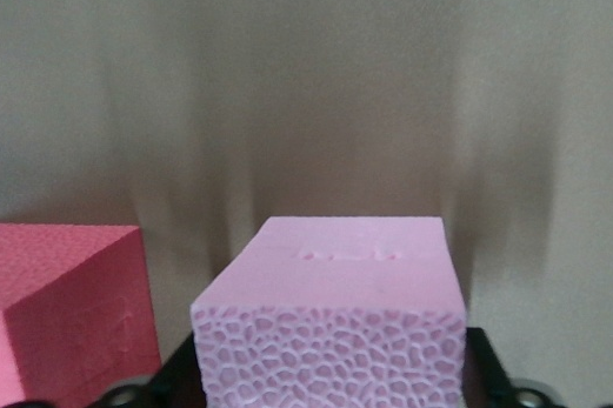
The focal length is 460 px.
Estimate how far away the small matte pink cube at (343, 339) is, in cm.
10.8
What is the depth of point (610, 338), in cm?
16.2
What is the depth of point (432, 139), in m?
0.148
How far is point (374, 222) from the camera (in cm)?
15.2
